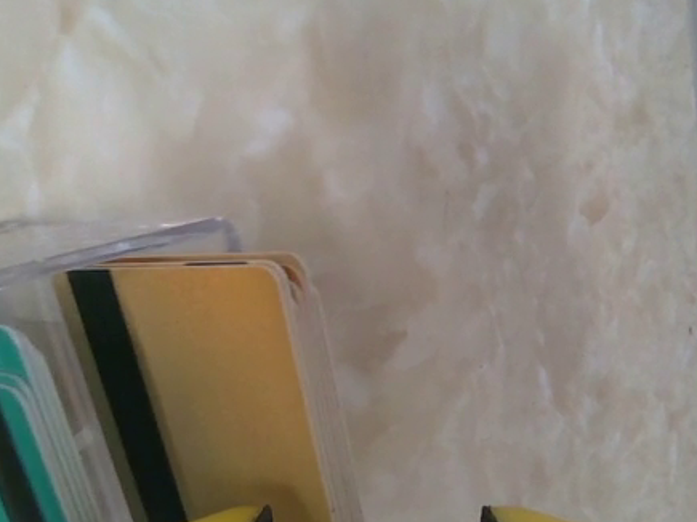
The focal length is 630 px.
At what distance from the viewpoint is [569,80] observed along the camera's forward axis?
0.769ft

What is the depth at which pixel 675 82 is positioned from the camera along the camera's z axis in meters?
0.27

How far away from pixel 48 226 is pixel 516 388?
170 millimetres

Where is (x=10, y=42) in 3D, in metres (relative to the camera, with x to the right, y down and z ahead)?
(-0.070, -0.045, 0.135)

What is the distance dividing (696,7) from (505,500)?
0.791 feet

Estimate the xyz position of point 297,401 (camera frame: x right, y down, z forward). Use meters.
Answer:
(-0.007, 0.020, 0.088)

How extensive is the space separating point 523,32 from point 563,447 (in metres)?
0.16

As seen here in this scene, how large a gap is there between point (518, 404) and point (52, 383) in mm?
190

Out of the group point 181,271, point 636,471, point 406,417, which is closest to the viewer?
point 181,271

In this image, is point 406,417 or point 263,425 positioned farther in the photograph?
point 406,417

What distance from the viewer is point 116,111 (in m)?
0.15

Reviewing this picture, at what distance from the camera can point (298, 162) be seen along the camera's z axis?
0.17 meters

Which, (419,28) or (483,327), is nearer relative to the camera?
(419,28)

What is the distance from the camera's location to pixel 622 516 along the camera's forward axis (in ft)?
0.95

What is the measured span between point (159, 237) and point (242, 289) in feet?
0.25

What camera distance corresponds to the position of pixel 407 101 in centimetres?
19.4

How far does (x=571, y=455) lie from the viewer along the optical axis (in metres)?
0.26

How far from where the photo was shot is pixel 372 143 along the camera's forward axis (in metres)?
0.19

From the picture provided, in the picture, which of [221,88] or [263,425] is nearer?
[263,425]

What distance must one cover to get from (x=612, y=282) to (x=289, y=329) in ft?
0.70

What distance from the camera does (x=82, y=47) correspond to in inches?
5.63

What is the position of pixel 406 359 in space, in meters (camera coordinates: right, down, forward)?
(0.019, 0.032, 0.203)

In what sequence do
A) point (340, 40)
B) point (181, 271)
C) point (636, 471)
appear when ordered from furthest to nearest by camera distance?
point (636, 471)
point (340, 40)
point (181, 271)
